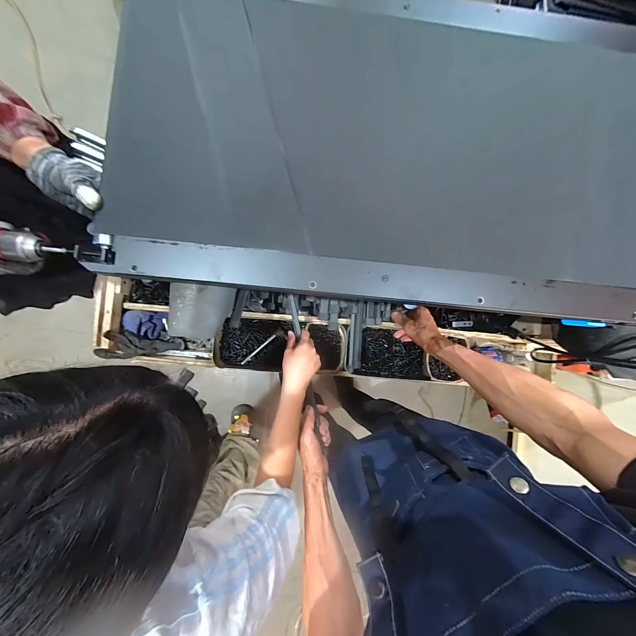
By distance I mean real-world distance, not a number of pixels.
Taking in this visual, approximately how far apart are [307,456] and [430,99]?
0.74 meters

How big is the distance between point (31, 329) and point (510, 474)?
1.74m

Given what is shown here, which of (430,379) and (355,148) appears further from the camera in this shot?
(430,379)

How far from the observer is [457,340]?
0.69m

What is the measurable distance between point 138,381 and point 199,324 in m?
0.23

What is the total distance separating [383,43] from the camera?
47.8 centimetres

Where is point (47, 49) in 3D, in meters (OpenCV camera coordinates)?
(-1.217, -1.208, 1.201)

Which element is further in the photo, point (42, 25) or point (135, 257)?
point (42, 25)

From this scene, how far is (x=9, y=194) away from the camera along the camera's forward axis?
47.0cm

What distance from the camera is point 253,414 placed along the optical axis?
1174 mm

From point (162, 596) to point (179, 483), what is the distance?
0.20 meters

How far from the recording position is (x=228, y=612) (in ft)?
0.90

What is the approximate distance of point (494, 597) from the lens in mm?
200

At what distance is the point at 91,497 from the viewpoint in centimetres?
13.3

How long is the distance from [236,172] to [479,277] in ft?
1.29

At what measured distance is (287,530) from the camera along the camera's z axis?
0.44m

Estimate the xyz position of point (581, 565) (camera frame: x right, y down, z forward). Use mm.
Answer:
(189, 177, 191)

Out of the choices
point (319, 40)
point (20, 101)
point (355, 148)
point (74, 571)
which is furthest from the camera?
point (355, 148)

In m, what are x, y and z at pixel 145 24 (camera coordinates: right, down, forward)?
(-0.254, -0.433, 0.394)

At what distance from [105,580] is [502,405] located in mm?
461

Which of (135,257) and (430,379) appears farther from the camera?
(430,379)

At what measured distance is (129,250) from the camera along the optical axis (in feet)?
1.24

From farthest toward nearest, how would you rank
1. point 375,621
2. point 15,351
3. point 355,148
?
point 15,351 → point 355,148 → point 375,621
